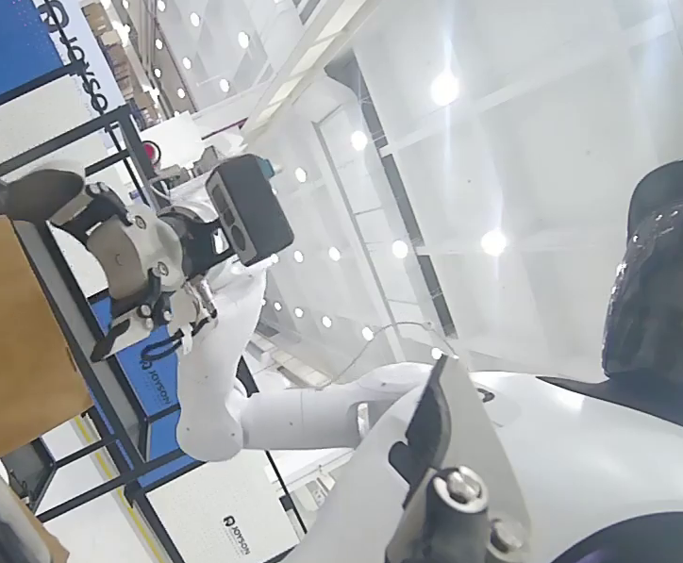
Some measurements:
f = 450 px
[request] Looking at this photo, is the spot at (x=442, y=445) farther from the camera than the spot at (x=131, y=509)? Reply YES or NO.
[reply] NO
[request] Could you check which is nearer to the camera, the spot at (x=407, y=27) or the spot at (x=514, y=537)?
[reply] the spot at (x=514, y=537)
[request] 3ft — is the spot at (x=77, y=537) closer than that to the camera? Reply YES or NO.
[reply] NO
